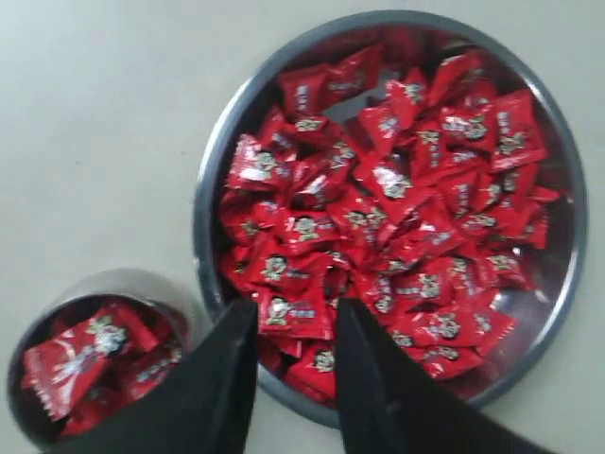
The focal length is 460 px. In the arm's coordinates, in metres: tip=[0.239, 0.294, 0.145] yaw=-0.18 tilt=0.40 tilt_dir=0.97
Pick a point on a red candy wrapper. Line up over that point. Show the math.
Red candy wrapper: pixel (301, 85)
Spot straight below the gripper: (253, 268)
Gap right in the image ≈ 0.025 m
Gap up in the image ≈ 0.101 m
Image right, in the arm's axes = (cos(yaw), sin(yaw)) = (cos(-0.18), sin(-0.18)) = (0.984, -0.179)
Image up, in the arm's axes = (-sin(yaw), cos(yaw)) = (0.179, 0.984)
Move = gap right × image right + gap up × image up = 0.025 × (0.984, -0.179) + 0.101 × (0.179, 0.984) = (0.043, 0.095) m
New position = tip + move = (0.239, 0.294) + (0.043, 0.095) = (0.282, 0.389) m
Length of the move = √(0.043² + 0.095²) = 0.104 m
Lined up already (within 0.02 m)? 0.104 ≥ 0.02, so no
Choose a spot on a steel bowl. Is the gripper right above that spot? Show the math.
Steel bowl: pixel (440, 37)
Spot straight below the gripper: (253, 268)
Gap right in the image ≈ 0.106 m
Gap up in the image ≈ 0.133 m
Image right, in the arm's axes = (cos(yaw), sin(yaw)) = (cos(-0.18), sin(-0.18)) = (0.984, -0.179)
Image up, in the arm's axes = (-sin(yaw), cos(yaw)) = (0.179, 0.984)
Move = gap right × image right + gap up × image up = 0.106 × (0.984, -0.179) + 0.133 × (0.179, 0.984) = (0.128, 0.112) m
New position = tip + move = (0.239, 0.294) + (0.128, 0.112) = (0.367, 0.406) m
Length of the move = √(0.128² + 0.112²) = 0.170 m
Lined up (within 0.02 m)? 0.170 ≥ 0.02, so no
